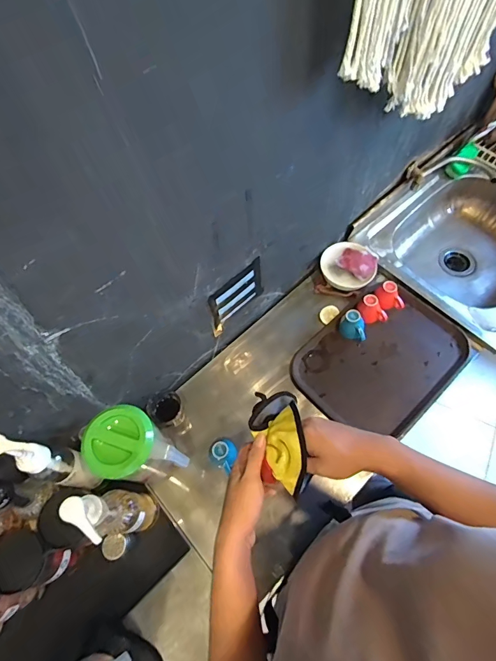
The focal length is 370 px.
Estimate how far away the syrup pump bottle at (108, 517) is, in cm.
64.0
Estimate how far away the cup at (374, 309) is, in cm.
94.6
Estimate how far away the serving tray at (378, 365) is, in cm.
92.2
